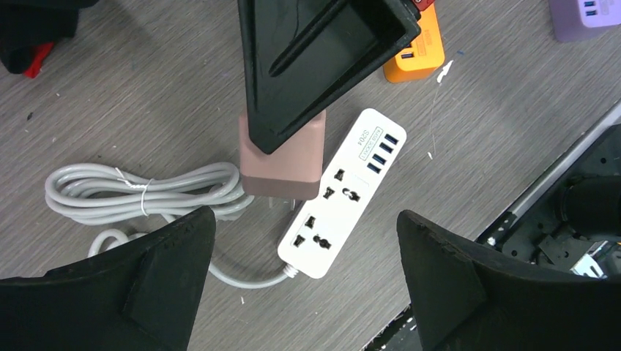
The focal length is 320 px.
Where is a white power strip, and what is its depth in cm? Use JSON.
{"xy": [326, 219], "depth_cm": 27.8}
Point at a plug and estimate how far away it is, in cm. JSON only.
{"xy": [583, 18], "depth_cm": 31.3}
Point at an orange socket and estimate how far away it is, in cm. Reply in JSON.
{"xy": [419, 58], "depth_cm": 29.2}
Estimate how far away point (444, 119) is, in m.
0.325
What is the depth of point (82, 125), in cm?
29.1
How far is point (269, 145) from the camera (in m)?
0.139
